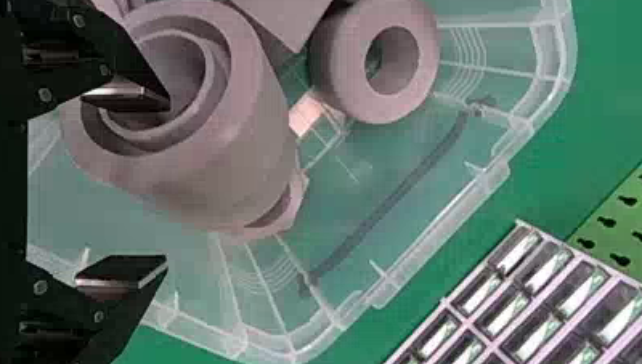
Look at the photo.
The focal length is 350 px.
Prompt: Am I right that the surface at (111, 148) is closer to the camera than the surface at (328, 53), or not? Return a boolean.
Response: true

Prompt: Give me the depth of the surface at (533, 188). Round it. Answer in a sentence.
Response: Seen from the camera, the surface at (533, 188) lies at a depth of 50 centimetres.

Prompt: How far back from the lens is the surface at (318, 318)? Round it. Answer in a sentence.
Response: The camera depth at the surface at (318, 318) is 23 centimetres.

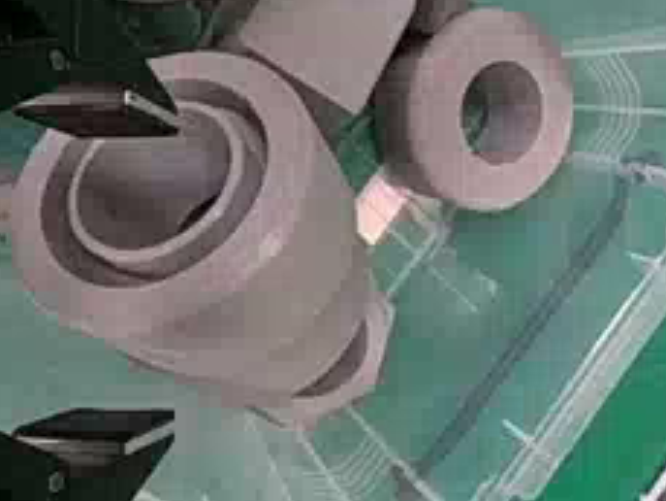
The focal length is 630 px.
Prompt: Am I right that the surface at (248, 112) is closer to the camera than the surface at (490, 199), or not? Return a boolean.
Response: true

Prompt: Give me the depth of the surface at (586, 132). Round it. Answer in a sentence.
Response: Seen from the camera, the surface at (586, 132) lies at a depth of 32 centimetres.

Prompt: How far back from the lens is the surface at (4, 132)? Round it. Answer in a sentence.
Response: The camera depth at the surface at (4, 132) is 28 centimetres.

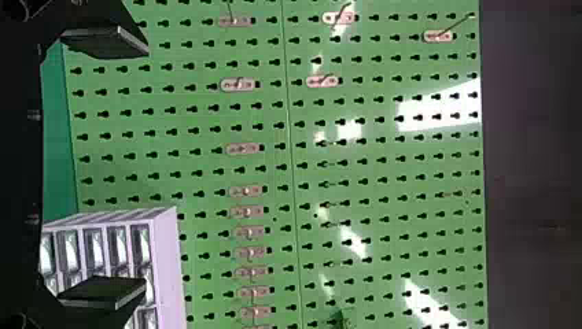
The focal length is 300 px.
Prompt: Give me the depth of the surface at (478, 289). Round it. Answer in a sentence.
Response: Seen from the camera, the surface at (478, 289) lies at a depth of 78 centimetres.

Prompt: How far back from the lens is the green pegboard seen at (198, 124)? Round it. Answer in a sentence.
Response: The camera depth at the green pegboard seen at (198, 124) is 69 centimetres.

